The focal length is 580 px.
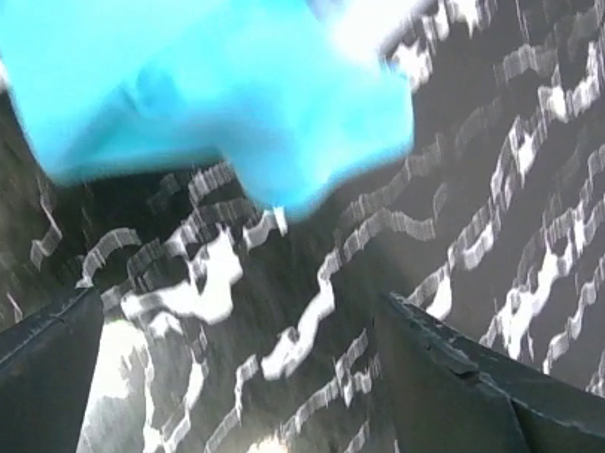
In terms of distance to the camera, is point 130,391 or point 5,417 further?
point 130,391

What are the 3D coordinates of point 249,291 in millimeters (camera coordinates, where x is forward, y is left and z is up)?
(270, 25, -30)

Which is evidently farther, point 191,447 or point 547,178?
point 547,178

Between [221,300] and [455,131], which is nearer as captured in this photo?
[221,300]

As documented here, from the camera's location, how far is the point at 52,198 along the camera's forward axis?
22.9 centimetres

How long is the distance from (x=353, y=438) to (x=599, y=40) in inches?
10.85

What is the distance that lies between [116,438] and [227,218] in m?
0.11

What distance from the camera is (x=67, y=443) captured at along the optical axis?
120 mm

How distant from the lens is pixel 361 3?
176 millimetres

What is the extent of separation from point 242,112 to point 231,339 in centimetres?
14.6

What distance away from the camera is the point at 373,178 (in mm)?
298

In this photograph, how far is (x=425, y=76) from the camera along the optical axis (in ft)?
1.02

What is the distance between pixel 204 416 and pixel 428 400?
0.17 metres

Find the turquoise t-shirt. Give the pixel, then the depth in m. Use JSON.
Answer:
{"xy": [184, 24], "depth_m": 0.141}

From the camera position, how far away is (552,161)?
353 millimetres

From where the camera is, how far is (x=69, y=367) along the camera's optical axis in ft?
0.39

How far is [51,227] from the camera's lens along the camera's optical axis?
0.753 ft

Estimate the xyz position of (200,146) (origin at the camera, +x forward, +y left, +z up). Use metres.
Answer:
(0.154, 0.027, 0.021)
